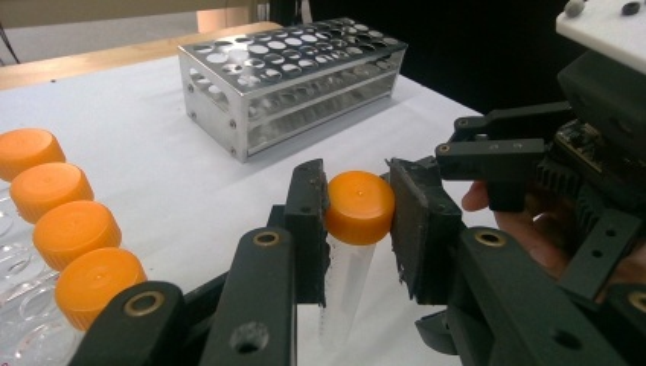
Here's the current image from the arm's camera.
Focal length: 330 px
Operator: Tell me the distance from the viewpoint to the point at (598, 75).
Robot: around 12.5cm
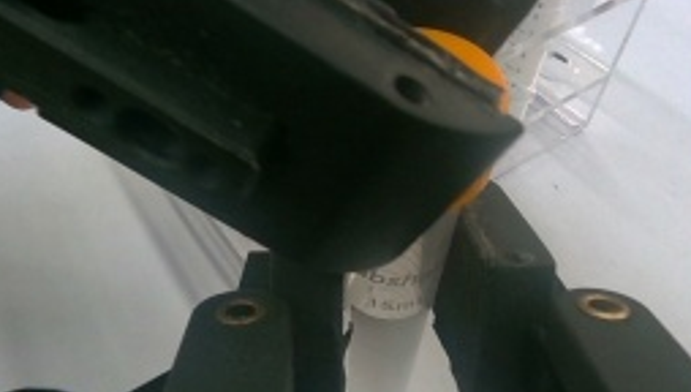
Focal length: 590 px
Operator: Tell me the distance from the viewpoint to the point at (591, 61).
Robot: around 29.3cm
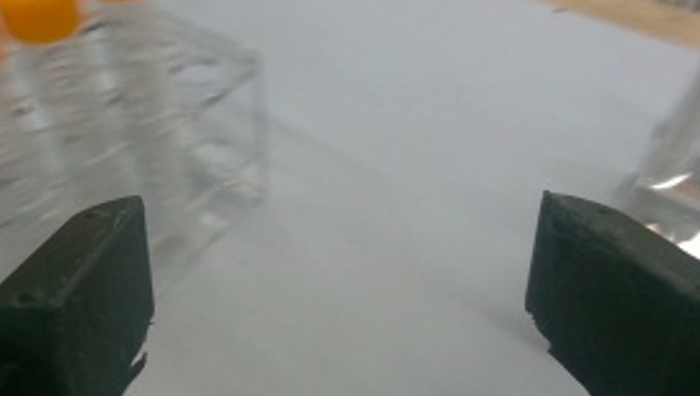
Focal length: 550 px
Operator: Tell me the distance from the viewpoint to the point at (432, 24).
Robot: around 36.5cm
